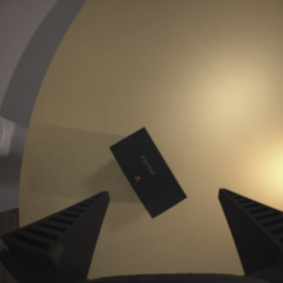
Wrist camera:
Input: How far forward until the jaws are level with the box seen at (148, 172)? Say it as you would aloud.
Output: nine centimetres
Input: Need to know: does aligning with the box require a leftward move of the jaws?
Output: yes
